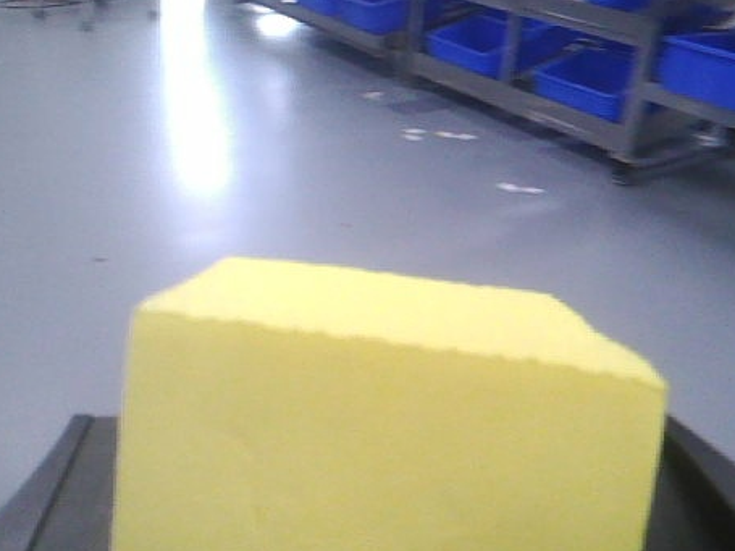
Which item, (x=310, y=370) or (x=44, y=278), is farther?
(x=44, y=278)

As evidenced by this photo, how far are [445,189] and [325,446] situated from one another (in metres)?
2.732

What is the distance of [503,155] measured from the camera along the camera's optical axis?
121.84 inches

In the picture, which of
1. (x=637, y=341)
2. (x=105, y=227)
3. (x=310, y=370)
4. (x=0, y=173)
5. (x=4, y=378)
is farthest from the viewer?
(x=0, y=173)

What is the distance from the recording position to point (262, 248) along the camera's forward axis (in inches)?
92.52

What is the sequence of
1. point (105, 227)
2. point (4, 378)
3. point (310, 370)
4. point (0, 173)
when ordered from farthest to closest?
point (0, 173)
point (105, 227)
point (4, 378)
point (310, 370)

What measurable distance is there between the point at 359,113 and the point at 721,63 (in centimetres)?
150.0

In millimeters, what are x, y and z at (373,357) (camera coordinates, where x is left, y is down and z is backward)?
(-1, 8, -76)

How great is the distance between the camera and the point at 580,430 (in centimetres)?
7.8

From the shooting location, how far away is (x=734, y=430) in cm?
171.5

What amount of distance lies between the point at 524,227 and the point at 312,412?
252.2 cm

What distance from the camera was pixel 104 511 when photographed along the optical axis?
90 mm

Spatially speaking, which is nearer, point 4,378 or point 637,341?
point 4,378

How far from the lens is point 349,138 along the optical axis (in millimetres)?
3190

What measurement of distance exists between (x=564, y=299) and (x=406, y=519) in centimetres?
214.8

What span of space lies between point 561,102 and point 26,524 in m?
3.309

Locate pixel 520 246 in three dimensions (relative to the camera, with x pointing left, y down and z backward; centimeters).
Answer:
(-46.5, -8.9, -241.9)

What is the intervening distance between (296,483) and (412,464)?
0.012 meters

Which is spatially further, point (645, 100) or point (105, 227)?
point (645, 100)

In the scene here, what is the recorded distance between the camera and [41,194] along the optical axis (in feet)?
8.488

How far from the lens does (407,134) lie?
10.679 feet

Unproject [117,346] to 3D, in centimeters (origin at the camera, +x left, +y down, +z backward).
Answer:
(58.8, 16.6, -188.7)

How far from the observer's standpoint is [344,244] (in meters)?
2.382
